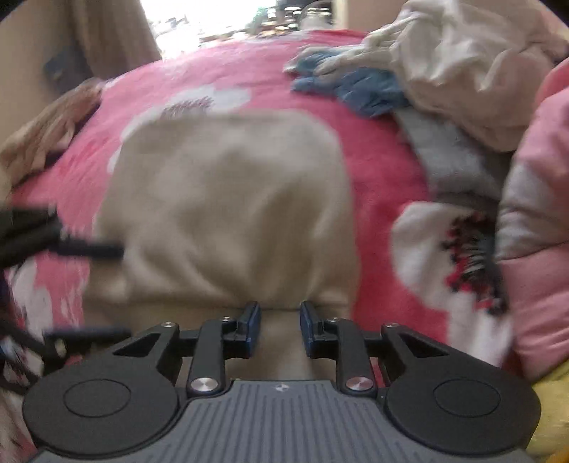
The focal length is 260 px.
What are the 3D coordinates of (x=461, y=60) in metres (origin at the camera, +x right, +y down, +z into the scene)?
(0.189, -0.196, 0.181)

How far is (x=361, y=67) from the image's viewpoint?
0.322m

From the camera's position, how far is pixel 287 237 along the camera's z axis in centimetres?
17.4

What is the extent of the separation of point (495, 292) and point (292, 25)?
94.36 inches

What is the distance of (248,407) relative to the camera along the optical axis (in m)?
0.049

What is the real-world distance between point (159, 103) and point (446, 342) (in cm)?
58.8

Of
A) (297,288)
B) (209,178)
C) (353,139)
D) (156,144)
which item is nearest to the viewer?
(297,288)

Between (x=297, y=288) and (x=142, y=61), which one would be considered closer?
(x=297, y=288)

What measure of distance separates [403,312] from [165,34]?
241.8 centimetres

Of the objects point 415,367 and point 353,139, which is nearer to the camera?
point 415,367

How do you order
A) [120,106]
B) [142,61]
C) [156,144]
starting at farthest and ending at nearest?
1. [142,61]
2. [120,106]
3. [156,144]

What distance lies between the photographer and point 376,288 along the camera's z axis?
188mm

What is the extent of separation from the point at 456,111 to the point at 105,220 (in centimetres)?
37.4

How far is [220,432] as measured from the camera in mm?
41

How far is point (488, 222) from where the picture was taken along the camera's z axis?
0.663ft

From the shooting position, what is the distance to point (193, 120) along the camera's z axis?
9.86 inches

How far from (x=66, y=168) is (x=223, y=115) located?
1.219 feet

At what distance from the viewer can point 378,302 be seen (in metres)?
0.181

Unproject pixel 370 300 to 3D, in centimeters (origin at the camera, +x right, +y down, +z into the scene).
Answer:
(6.3, 4.1, 18.3)

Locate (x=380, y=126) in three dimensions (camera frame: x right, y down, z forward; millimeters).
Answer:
(125, -153, 305)

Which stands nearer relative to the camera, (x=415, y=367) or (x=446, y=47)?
(x=415, y=367)

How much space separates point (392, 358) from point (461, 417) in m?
0.034

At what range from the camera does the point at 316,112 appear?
1.102 ft
